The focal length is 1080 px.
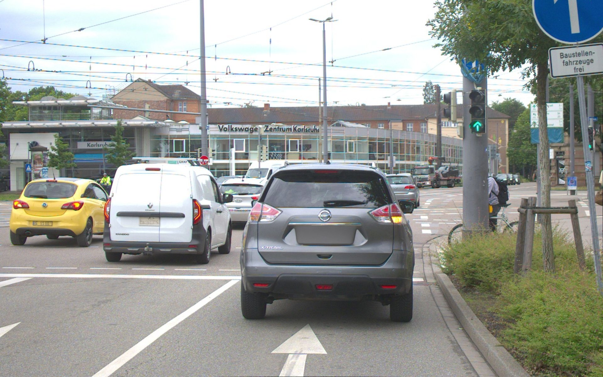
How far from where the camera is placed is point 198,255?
18149 millimetres

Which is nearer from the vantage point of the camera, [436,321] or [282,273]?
[282,273]

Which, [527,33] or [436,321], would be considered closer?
[527,33]

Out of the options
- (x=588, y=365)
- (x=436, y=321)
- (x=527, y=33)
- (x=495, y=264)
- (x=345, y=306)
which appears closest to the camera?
(x=588, y=365)

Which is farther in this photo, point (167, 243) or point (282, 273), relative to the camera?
point (167, 243)

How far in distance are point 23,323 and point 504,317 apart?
500cm

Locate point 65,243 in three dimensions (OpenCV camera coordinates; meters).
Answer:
(-5.29, 1.31, 24.29)

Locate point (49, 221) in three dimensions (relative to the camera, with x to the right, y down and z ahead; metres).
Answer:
(-5.19, 0.75, 22.35)

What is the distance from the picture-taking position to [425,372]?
8.61 m

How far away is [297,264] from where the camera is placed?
10.4m

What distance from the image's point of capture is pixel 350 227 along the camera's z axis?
10369 mm

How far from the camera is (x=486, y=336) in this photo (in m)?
9.91

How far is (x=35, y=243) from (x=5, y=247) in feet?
4.96

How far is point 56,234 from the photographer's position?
2274 centimetres

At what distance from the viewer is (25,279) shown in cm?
1570

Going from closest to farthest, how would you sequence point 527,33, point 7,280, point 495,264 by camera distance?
1. point 527,33
2. point 495,264
3. point 7,280

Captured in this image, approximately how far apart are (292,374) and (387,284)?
7.44 feet

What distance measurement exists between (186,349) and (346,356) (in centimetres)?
144

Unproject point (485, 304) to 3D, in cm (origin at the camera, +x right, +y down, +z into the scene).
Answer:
(215, 138, 1246)

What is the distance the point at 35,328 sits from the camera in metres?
10.7

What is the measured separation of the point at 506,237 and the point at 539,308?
7.95 metres

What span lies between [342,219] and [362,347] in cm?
131

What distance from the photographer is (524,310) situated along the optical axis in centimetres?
923
